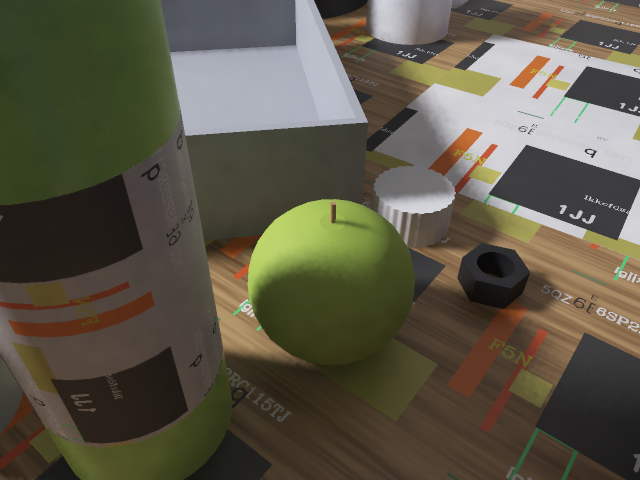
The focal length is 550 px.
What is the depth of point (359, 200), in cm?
34.1
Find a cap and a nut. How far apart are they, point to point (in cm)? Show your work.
Cap: pixel (415, 203), depth ≈ 32.9 cm
Nut: pixel (496, 266), depth ≈ 31.7 cm
Offset in the image plane ≈ 5.8 cm
Depth offset = 32.9 − 31.7 = 1.2 cm
Distance = √(offset in the image plane² + depth offset²) = √(5.8² + 1.2²) = 5.9 cm
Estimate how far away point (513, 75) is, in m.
0.525
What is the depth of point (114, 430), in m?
0.191
